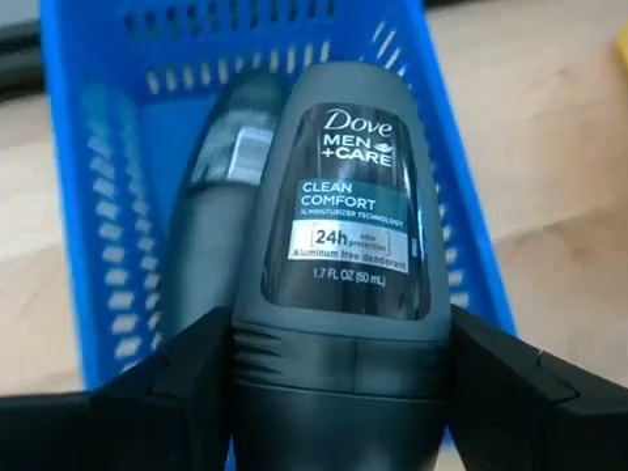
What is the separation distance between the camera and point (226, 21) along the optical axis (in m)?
0.15

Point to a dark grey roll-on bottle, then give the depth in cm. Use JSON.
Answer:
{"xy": [347, 249], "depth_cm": 8.4}

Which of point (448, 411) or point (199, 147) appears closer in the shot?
point (448, 411)

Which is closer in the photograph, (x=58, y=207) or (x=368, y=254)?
(x=368, y=254)

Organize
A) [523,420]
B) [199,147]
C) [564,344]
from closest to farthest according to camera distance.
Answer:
[523,420] < [199,147] < [564,344]

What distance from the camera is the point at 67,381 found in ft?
0.51

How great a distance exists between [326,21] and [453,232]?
90 mm

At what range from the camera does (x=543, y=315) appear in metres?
0.18

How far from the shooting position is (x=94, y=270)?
0.11 m

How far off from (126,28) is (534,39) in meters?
0.18

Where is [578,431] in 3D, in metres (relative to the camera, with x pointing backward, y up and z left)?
(-0.057, -0.026, -0.035)

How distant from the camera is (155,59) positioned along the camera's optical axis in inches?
6.02

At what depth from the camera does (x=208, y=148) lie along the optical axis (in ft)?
0.48

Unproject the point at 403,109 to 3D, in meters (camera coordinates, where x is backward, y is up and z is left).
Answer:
(-0.104, 0.031, -0.022)

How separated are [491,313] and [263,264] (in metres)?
0.07

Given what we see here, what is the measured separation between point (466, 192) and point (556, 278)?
0.09 meters

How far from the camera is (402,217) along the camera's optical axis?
90 mm

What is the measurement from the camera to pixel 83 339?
0.346ft
